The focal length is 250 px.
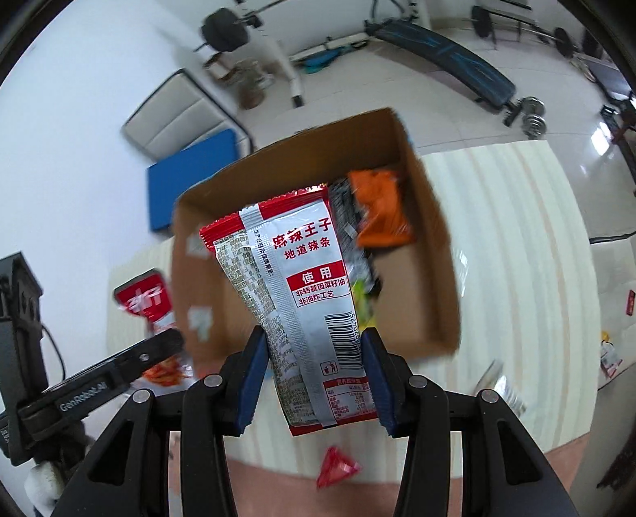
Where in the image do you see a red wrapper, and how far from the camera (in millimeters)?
[337,472], 259 millimeters

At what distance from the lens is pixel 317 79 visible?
4.480 feet

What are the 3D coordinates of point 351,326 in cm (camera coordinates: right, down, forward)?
(1.4, 2.9, 10.5)

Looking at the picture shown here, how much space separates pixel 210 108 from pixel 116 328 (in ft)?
2.637

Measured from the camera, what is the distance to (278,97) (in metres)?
1.465

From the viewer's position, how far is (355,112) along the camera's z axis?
119.7cm

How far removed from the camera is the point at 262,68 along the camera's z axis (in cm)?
148.9

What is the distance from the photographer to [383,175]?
0.933ft

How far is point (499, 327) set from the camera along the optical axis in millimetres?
240

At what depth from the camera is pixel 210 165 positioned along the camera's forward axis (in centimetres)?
79.1

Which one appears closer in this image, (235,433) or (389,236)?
(235,433)

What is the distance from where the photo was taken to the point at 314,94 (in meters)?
1.338

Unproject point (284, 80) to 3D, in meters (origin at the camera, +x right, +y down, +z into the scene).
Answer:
(-0.232, -1.302, 1.490)

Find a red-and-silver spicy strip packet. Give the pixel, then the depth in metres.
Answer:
(300,313), 0.105 metres

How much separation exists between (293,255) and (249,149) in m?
0.934

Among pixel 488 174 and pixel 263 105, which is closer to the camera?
pixel 488 174

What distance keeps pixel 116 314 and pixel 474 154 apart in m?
0.948

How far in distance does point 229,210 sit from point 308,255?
330 mm

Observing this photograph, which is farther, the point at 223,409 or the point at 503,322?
the point at 503,322
